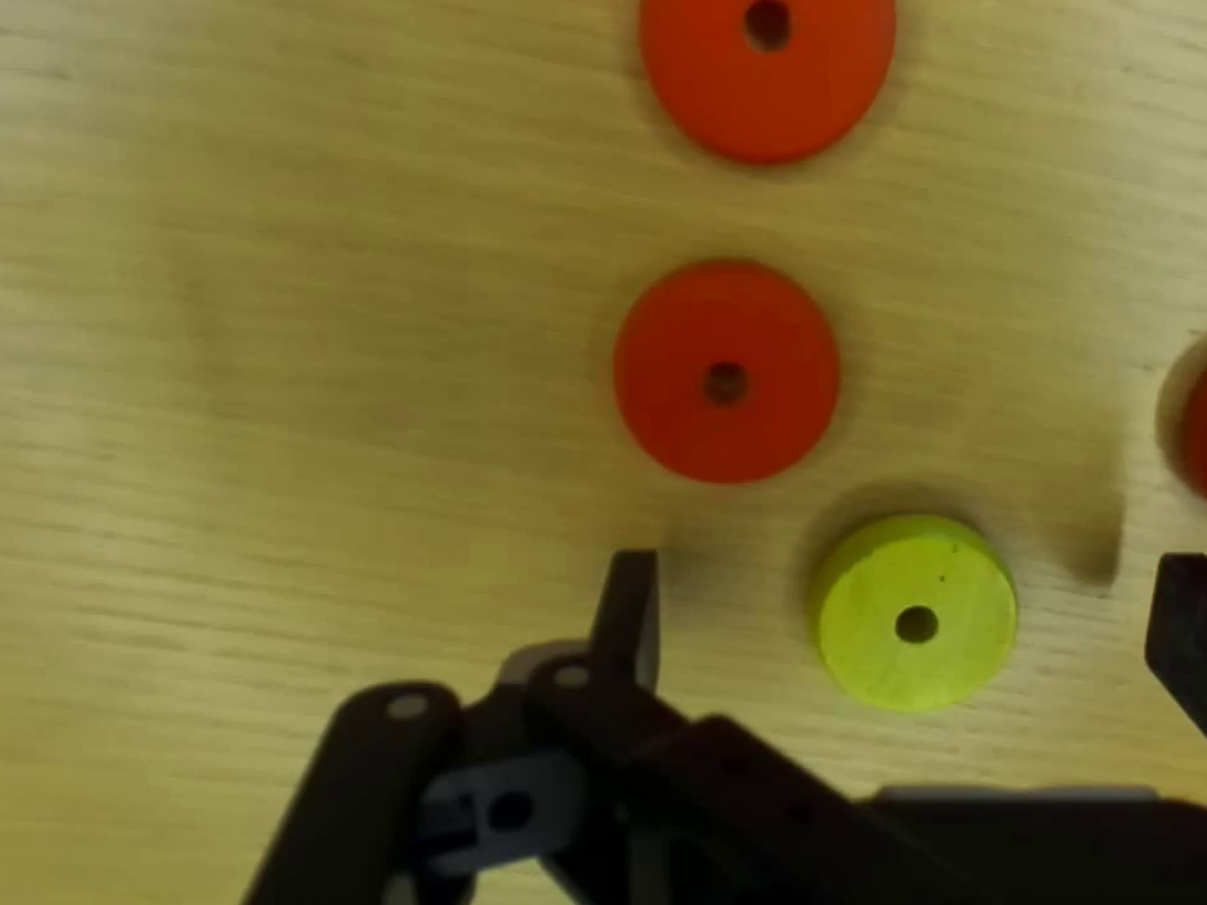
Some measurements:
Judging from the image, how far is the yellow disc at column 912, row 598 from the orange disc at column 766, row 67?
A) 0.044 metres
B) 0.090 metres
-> B
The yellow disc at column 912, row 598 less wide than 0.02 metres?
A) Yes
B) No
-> B
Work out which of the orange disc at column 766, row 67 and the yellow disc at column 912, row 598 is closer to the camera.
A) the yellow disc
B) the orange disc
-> B
